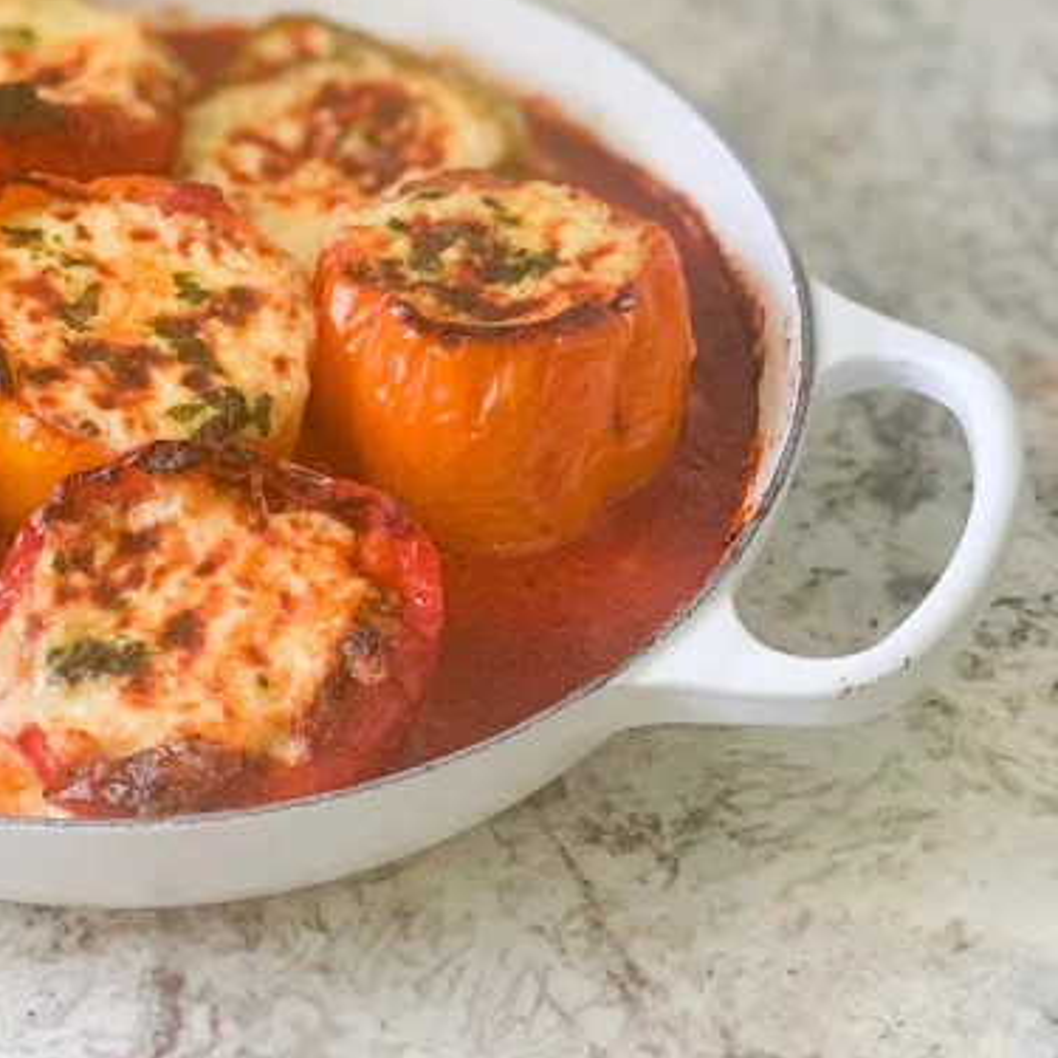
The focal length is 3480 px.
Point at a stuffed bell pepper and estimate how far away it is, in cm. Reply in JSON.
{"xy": [210, 633], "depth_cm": 60.0}
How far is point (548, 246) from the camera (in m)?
0.664
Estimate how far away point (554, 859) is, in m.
0.640
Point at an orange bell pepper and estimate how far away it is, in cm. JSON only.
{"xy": [102, 337], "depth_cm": 64.3}
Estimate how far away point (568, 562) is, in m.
0.644
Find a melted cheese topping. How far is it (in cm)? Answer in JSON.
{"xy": [176, 624], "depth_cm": 60.1}
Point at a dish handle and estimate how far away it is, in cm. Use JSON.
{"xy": [929, 633], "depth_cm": 59.8}
